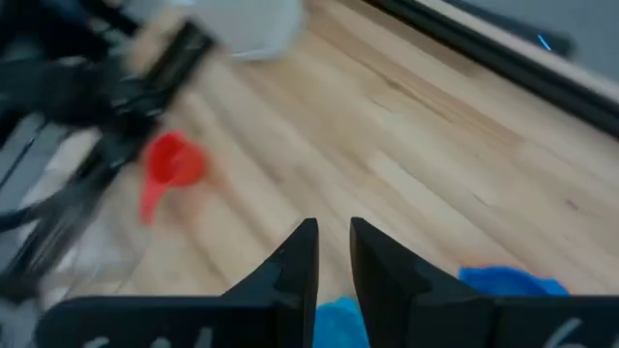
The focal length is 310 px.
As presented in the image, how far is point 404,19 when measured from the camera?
0.366 metres

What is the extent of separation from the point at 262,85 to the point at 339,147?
0.152 m

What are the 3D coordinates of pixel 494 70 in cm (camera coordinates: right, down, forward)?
(19.0, -10.6, 31.5)

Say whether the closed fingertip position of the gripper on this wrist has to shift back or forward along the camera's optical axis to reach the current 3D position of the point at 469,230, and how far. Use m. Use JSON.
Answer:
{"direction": "forward", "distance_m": 0.191}

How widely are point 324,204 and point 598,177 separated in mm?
251

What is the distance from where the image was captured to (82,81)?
1.434 feet

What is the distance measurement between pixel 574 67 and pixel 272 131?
318mm

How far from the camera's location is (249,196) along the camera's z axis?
415mm

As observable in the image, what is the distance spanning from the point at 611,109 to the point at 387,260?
31.3 cm

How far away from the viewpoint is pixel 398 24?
0.369 metres

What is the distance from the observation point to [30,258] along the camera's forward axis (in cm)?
57.5

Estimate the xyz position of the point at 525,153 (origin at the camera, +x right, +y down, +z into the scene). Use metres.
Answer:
(0.204, -0.020, 0.291)

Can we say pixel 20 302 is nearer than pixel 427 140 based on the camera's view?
No

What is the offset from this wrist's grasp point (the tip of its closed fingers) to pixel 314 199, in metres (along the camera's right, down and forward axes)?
(-0.001, 0.011, 0.265)

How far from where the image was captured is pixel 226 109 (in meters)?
0.460

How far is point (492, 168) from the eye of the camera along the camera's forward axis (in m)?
0.301

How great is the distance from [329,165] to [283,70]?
0.505 feet

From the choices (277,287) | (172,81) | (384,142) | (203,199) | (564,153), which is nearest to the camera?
(277,287)

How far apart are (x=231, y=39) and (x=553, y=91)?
358 millimetres

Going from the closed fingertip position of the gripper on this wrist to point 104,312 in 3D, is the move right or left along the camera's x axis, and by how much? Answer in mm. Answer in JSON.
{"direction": "left", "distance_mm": 33}

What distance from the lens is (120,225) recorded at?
513 mm

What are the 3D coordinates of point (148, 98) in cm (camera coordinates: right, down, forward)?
(-25.4, -12.4, 50.5)

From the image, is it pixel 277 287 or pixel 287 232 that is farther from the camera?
pixel 287 232

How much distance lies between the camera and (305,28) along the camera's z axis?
0.427 m

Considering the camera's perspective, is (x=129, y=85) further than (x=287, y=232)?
Yes

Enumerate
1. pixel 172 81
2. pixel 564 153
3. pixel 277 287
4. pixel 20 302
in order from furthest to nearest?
1. pixel 20 302
2. pixel 172 81
3. pixel 564 153
4. pixel 277 287

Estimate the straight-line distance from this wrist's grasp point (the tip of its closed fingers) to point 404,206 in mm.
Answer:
239
